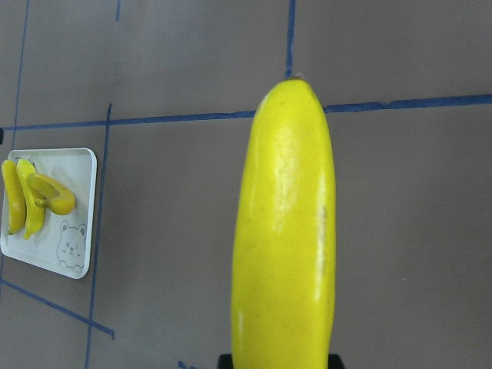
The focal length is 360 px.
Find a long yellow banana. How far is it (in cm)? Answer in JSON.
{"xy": [282, 305], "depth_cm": 12.5}
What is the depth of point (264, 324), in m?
0.127
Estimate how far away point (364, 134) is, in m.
0.432
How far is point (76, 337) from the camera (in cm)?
72.6
